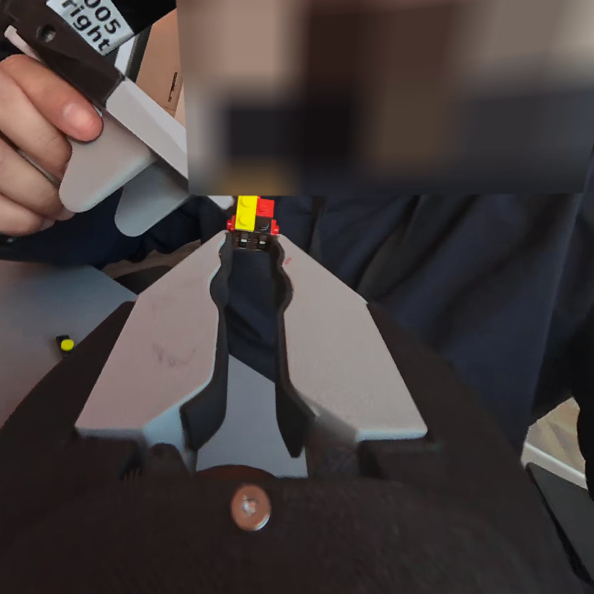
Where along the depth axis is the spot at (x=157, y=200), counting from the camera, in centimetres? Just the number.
17.0
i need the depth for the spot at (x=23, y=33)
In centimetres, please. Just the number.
11.9
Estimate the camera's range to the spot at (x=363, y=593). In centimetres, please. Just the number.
4.7
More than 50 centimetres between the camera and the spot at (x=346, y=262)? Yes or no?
No.
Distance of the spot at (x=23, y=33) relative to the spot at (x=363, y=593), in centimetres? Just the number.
20.3
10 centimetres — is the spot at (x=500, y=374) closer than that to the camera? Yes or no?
No.
